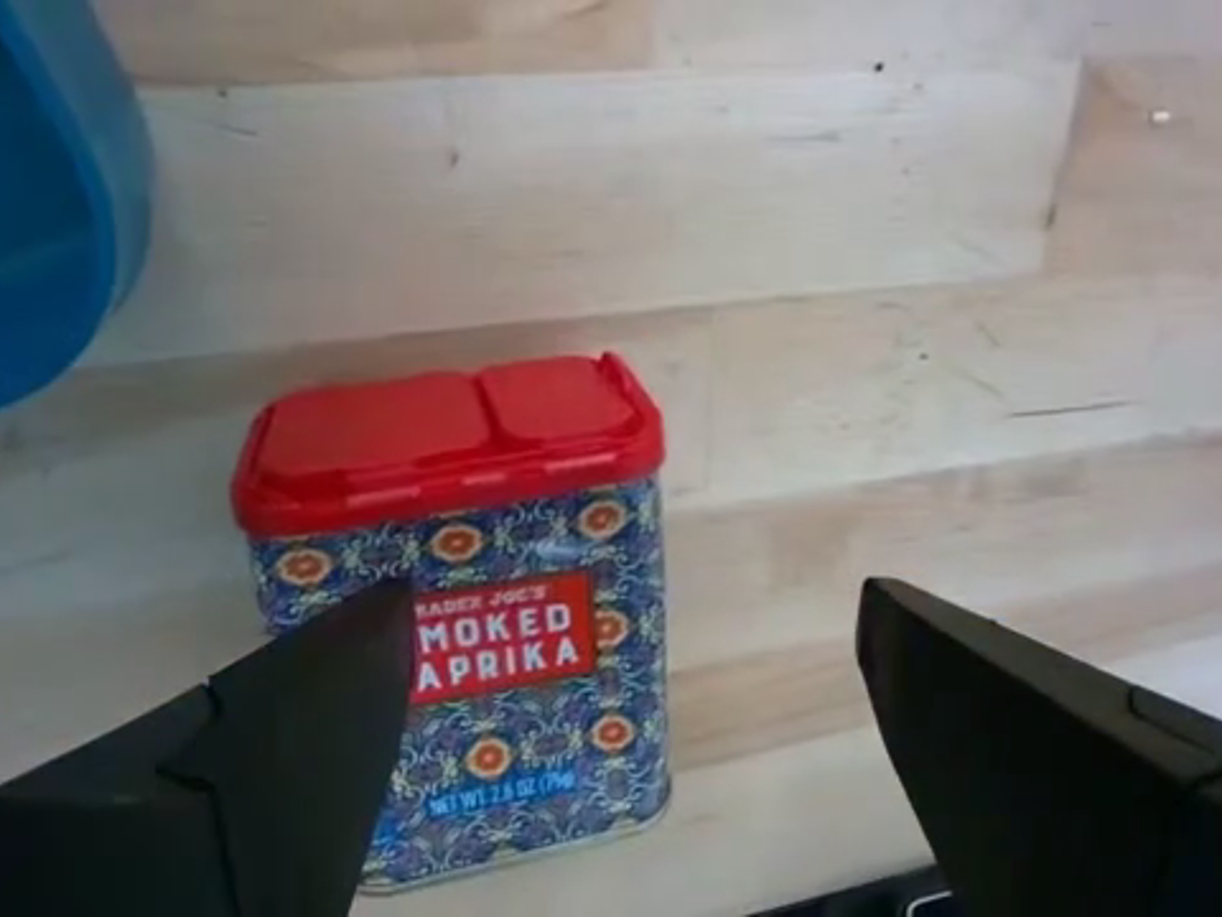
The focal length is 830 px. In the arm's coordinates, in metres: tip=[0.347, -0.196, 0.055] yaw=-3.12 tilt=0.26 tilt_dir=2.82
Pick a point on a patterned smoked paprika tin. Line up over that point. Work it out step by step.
Patterned smoked paprika tin: pixel (464, 482)
Going straight down, the gripper lands at: (602, 533)
Offset right in the image ≈ -0.021 m
Offset up in the image ≈ 0.011 m
Image right, in the arm's axes = (cos(yaw), sin(yaw)) = (cos(-3.12), sin(-3.12)) = (-1.000, -0.022)
Image up, in the arm's axes = (-sin(yaw), cos(yaw)) = (0.022, -1.000)
Move = offset right * image right + offset up * image up = -0.021 * (-1.000, -0.022) + 0.011 * (0.022, -1.000) = (0.021, -0.011) m
Goal = tip + move = (0.347, -0.196) + (0.021, -0.011) = (0.368, -0.207) m
Length of the move = sqrt(0.021^2 + (-0.011)^2) = 0.024 m
Already lined up (within 0.02 m)? 0.024 >= 0.02, so no
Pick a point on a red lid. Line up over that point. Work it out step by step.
Red lid: pixel (428, 444)
Going straight down, the gripper lands at: (602, 533)
Offset right in the image ≈ -0.025 m
Offset up in the image ≈ 0.015 m
Image right, in the arm's axes = (cos(yaw), sin(yaw)) = (cos(-3.12), sin(-3.12)) = (-1.000, -0.022)
Image up, in the arm's axes = (-sin(yaw), cos(yaw)) = (0.022, -1.000)
Move = offset right * image right + offset up * image up = -0.025 * (-1.000, -0.022) + 0.015 * (0.022, -1.000) = (0.025, -0.014) m
Goal = tip + move = (0.347, -0.196) + (0.025, -0.014) = (0.372, -0.210) m
Length of the move = sqrt(0.025^2 + (-0.014)^2) = 0.029 m
Already lined up (within 0.02 m)? 0.029 >= 0.02, so no
